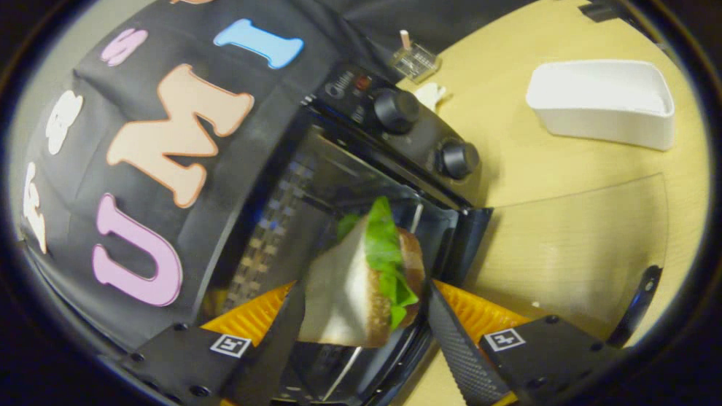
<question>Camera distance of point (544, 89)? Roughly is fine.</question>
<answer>Depth: 0.14 m.</answer>
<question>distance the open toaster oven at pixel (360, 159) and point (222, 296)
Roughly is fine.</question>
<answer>Close to 0.14 m.</answer>
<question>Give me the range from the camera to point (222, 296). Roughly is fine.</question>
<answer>Estimated at 0.11 m.</answer>
